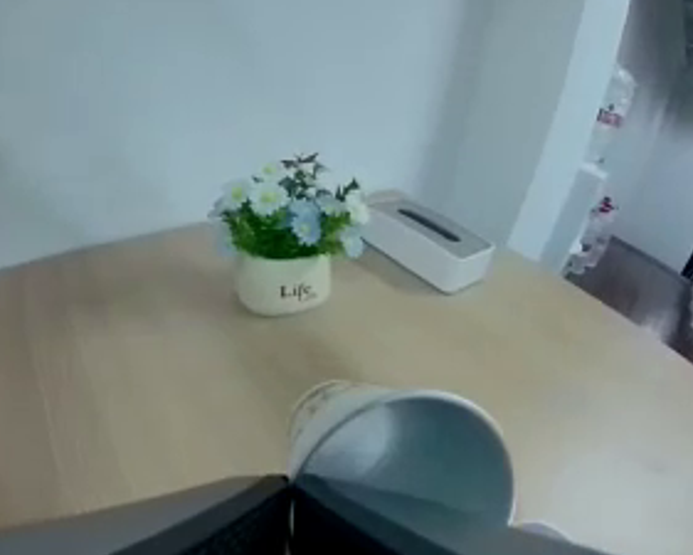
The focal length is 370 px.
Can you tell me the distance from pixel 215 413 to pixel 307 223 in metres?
0.213

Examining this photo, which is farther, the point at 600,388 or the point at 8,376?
the point at 600,388

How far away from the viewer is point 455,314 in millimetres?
538

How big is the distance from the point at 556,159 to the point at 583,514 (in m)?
1.045

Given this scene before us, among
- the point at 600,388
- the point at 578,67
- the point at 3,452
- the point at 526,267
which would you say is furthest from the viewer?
the point at 578,67

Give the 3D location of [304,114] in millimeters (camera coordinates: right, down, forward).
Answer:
(-76, -320, 699)

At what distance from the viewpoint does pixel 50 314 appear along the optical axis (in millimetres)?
377

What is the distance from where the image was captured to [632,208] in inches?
155.24

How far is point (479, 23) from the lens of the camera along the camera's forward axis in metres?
0.901

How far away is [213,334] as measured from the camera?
0.413 metres

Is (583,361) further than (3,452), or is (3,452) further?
(583,361)

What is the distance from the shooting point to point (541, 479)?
0.329 m

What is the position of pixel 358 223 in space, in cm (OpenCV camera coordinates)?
(1.4, -5.9, 40.6)

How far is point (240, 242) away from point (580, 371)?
482 millimetres

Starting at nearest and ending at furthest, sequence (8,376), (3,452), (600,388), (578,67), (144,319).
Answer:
(3,452), (8,376), (144,319), (600,388), (578,67)

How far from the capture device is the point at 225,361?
38.3 centimetres

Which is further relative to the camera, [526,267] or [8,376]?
[526,267]

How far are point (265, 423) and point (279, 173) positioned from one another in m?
0.264

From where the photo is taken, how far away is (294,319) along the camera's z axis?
46.5 centimetres

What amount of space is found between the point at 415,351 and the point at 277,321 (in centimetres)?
17.5

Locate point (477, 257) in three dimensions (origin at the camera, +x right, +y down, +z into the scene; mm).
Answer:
(207, -32, 586)

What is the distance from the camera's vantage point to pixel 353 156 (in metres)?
0.841

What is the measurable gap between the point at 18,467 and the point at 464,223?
3.931 feet
